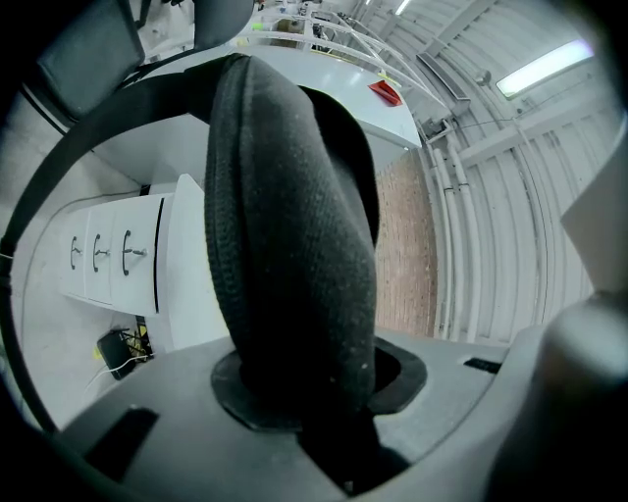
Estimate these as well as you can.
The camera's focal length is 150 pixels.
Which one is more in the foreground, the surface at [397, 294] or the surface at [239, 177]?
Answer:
the surface at [239, 177]
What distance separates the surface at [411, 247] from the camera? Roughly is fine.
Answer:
121 centimetres
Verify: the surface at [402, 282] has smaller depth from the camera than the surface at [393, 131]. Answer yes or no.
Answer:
no
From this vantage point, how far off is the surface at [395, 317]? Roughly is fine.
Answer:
110 centimetres
